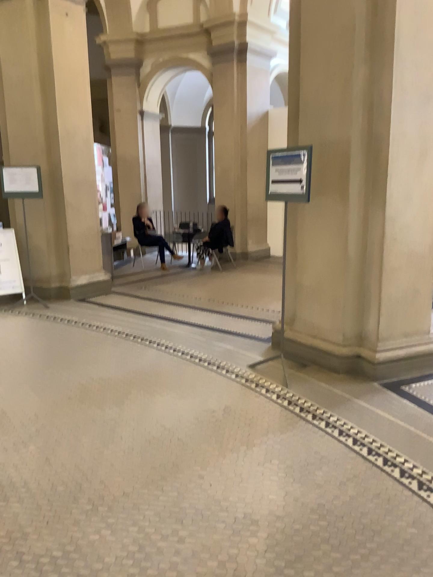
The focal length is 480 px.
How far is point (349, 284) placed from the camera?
12.9ft

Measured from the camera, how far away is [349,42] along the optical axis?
11.8 ft

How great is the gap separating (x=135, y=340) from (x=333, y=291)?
6.70 ft

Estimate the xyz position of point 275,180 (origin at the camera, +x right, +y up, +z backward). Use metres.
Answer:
(0.43, 0.79, -3.56)

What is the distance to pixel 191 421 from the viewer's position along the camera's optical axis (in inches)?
125

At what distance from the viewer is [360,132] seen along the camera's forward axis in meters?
3.68

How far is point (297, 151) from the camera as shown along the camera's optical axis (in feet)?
11.8

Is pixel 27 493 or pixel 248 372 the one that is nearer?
pixel 27 493

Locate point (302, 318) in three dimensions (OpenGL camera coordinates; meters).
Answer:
(0.78, -0.28, -4.39)

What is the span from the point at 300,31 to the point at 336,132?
0.92 meters

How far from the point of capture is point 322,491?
7.99 ft

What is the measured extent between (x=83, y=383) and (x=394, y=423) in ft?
7.62

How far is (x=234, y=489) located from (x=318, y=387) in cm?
142

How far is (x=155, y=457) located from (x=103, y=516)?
0.52 m

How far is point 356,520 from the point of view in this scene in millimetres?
2221

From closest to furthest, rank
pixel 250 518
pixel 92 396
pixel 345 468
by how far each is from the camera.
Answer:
pixel 250 518 < pixel 345 468 < pixel 92 396

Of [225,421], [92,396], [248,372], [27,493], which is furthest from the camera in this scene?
[248,372]

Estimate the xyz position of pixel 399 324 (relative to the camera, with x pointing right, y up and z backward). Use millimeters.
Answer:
(1481, -308, -3904)

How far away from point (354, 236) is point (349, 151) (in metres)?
0.67

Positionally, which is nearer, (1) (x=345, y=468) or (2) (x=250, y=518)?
(2) (x=250, y=518)

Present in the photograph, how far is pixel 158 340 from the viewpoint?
481cm

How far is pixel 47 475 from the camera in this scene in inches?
102

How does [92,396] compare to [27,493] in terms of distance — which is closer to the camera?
[27,493]
